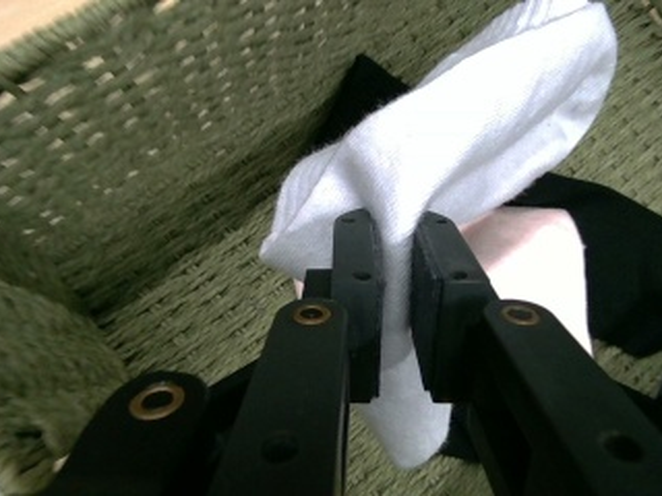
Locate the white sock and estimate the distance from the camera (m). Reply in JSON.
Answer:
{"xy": [460, 156], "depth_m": 0.117}

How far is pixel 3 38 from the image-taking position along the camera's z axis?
0.248 metres

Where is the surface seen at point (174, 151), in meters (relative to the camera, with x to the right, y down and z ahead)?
(-0.074, -0.046, 0.218)

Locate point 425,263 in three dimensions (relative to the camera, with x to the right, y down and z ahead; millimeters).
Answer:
(20, 3, 93)

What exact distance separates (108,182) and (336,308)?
0.536 ft

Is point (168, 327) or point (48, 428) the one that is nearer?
point (48, 428)

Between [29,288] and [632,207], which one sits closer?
[29,288]

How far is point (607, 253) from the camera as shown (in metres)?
0.242

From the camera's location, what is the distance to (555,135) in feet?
0.524

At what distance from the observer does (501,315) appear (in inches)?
2.93

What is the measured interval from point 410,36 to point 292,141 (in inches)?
3.83

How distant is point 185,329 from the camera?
226mm

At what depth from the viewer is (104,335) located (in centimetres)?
22.0

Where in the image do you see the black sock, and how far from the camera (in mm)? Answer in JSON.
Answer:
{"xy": [646, 269], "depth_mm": 242}

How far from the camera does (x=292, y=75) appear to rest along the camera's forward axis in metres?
0.228

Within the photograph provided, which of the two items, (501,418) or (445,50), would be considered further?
(445,50)

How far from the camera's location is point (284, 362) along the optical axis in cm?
6.6

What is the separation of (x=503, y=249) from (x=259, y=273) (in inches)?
4.75
